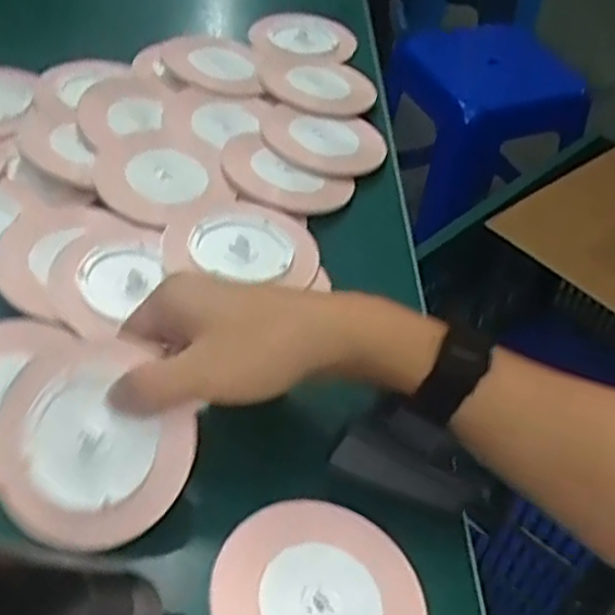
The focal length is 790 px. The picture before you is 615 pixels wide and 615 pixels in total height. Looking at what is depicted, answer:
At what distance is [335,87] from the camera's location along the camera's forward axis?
26.37 inches

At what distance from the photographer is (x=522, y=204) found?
1.136 metres

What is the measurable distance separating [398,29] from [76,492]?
6.072ft

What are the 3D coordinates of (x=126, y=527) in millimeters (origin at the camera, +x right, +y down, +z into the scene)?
(-88, 107, 382)

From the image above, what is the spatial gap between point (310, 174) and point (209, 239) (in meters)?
0.113

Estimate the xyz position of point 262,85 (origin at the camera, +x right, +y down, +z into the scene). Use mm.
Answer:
(-37, -184, 657)

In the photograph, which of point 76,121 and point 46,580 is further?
point 76,121

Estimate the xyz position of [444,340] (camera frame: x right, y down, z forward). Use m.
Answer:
(0.067, 0.016, 0.384)

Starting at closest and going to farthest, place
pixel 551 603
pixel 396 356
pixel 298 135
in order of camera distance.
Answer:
pixel 396 356 → pixel 298 135 → pixel 551 603

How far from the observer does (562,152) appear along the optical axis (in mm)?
1311

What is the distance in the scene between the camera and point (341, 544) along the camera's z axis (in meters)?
0.385

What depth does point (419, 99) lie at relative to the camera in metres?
1.317

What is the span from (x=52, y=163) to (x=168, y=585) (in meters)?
0.314

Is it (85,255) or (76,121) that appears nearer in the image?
(85,255)

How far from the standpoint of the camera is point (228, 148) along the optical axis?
0.590m

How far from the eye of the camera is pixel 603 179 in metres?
1.178

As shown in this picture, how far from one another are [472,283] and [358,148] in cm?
57.1

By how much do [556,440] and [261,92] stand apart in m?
0.396

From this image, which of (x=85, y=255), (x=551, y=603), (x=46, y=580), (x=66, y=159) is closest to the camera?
(x=46, y=580)

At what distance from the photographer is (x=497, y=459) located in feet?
1.289

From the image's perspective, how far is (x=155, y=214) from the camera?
1.784 feet

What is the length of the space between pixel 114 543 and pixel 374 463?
132 mm

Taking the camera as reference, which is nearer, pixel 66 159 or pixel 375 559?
pixel 375 559
